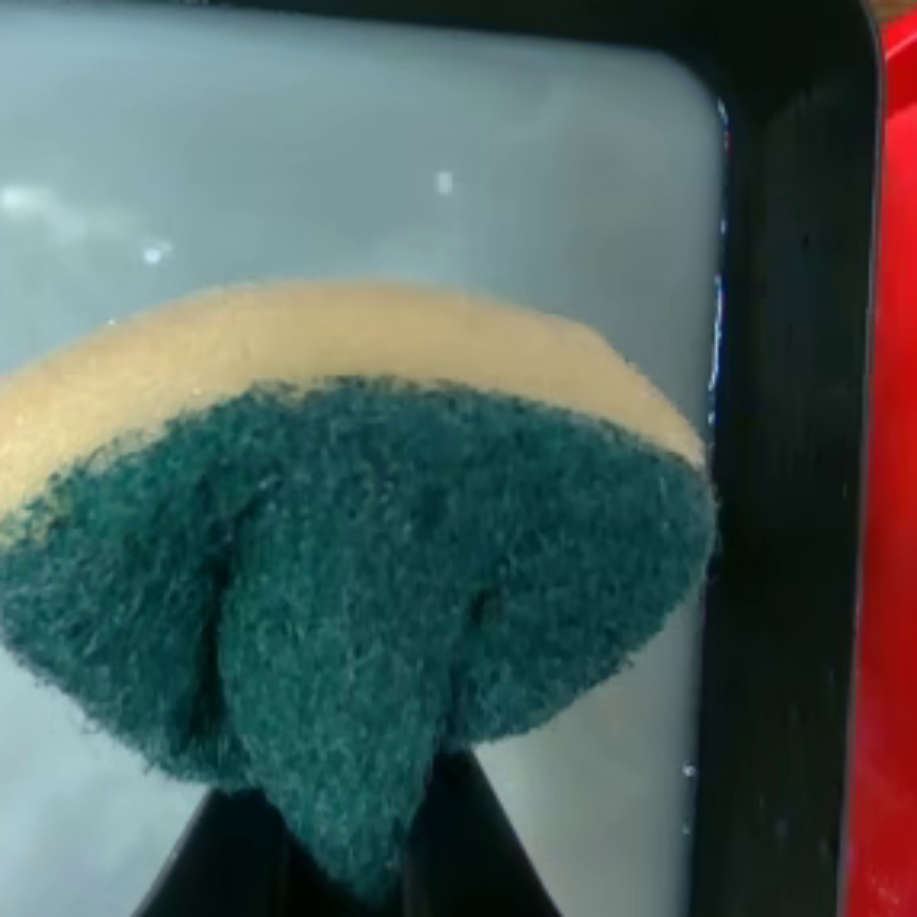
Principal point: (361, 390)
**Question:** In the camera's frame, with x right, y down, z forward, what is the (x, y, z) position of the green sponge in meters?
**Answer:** (0.000, 0.012, 0.072)

